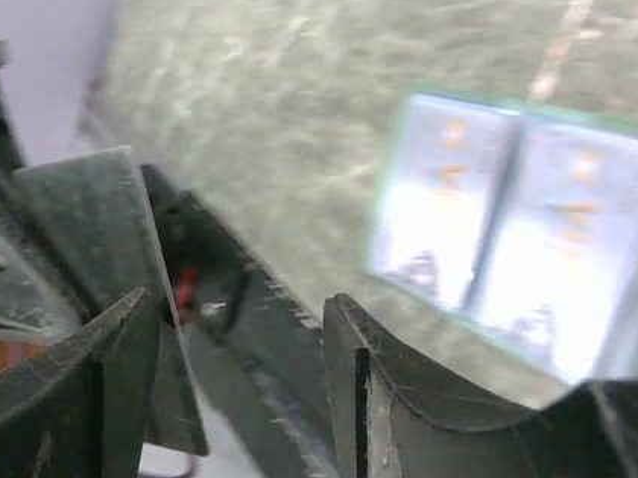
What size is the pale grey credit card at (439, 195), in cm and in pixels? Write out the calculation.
True size ≈ 9.4 cm
Endpoints: (410, 291), (468, 104)
Apparent size = √((468 - 410)² + (291 - 104)²) = 196 px
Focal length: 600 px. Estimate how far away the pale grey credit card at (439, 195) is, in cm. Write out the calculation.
Depth = focal length · true size / apparent size = 600 · 9.4 / 196 = 28.8 cm
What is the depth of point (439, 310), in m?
0.288
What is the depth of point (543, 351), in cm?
23.5
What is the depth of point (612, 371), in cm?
21.1
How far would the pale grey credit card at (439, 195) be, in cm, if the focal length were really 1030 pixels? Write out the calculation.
Depth = focal length · true size / apparent size = 1030 · 9.4 / 196 = 49.4 cm
